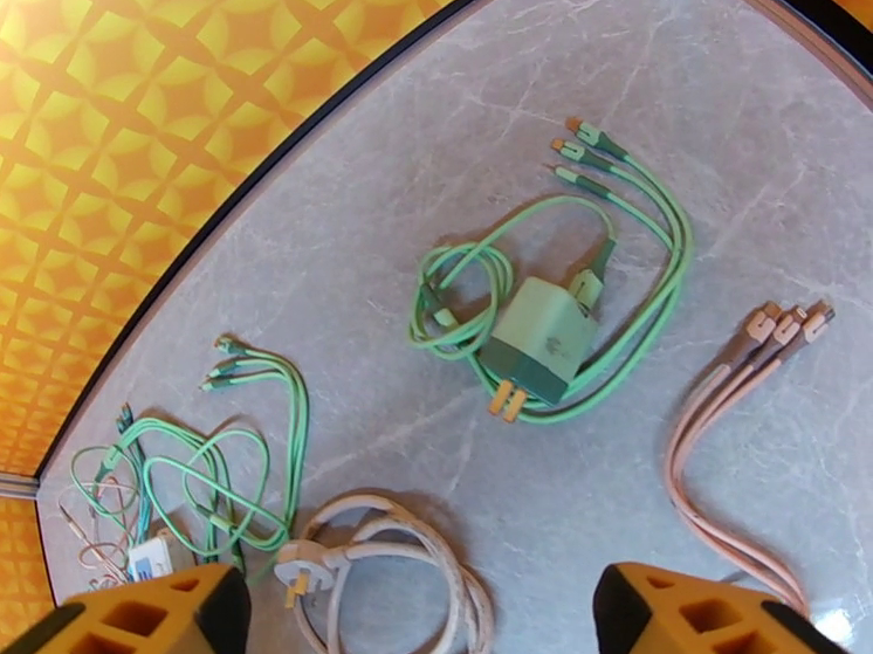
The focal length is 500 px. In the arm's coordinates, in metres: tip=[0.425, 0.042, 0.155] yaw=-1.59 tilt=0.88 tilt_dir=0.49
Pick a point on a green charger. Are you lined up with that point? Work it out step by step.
Green charger: pixel (540, 342)
Where the gripper would land if it went straight down: (584, 506)
Error right in the picture: about -0.006 m
Error up in the picture: about 0.071 m
Picture right, in the arm's axes = (cos(yaw), sin(yaw)) = (cos(-1.59), sin(-1.59)) = (-0.019, -1.000)
Picture up, in the arm's axes = (-sin(yaw), cos(yaw)) = (1.000, -0.019)
Move = error right * picture right + error up * picture up = -0.006 * (-0.019, -1.000) + 0.071 * (1.000, -0.019) = (0.071, 0.005) m
Target = tip + move = (0.425, 0.042) + (0.071, 0.005) = (0.496, 0.047) m
Distance to move = sqrt(0.071^2 + 0.005^2) = 0.071 m
Lined up (within 0.02 m)? 0.071 >= 0.02, so no
